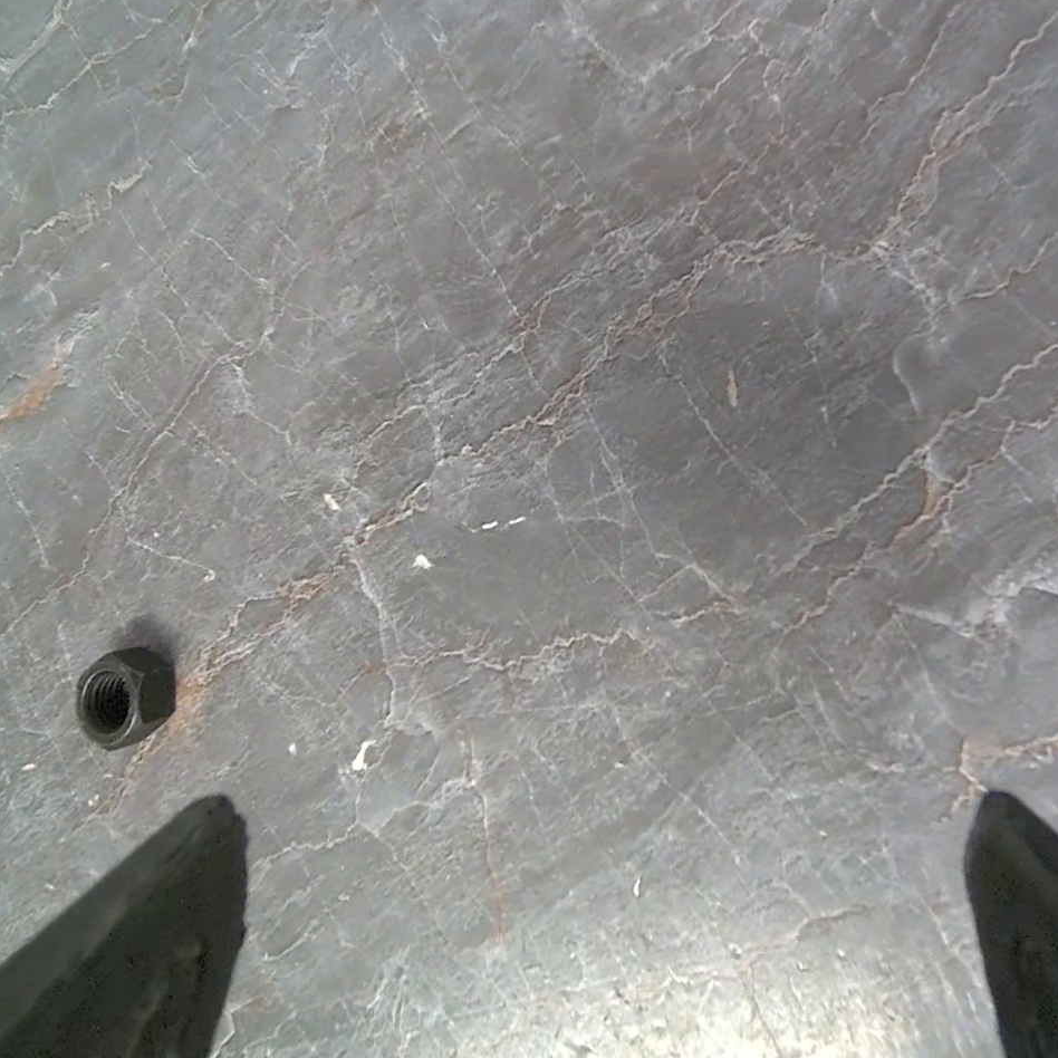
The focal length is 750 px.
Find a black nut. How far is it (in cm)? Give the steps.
Location: (128, 685)
Edge pixels: (112, 651), (141, 739)
Apparent size = √((141 − 112)² + (739 − 651)²) = 93 px
True size ≈ 2.2 cm
Depth = focal length × true size ÷ apparent size = 750 × 2.2 ÷ 93 = 17.7 cm
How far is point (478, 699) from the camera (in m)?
0.18
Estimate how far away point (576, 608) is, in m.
0.18
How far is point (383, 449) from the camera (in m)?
0.19
